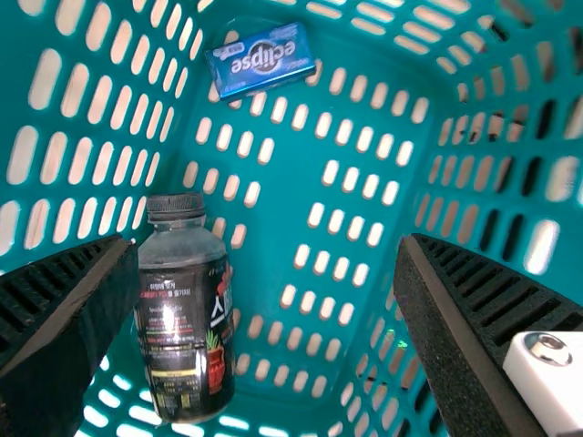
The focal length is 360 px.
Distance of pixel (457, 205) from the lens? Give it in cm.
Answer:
around 22.9 cm
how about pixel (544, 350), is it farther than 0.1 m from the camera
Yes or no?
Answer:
no
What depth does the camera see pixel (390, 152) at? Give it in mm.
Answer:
around 295 mm
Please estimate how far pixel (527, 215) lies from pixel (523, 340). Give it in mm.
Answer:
around 132 mm
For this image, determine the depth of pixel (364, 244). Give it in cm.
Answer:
around 30.3 cm
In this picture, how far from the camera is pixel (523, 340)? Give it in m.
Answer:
around 0.063 m
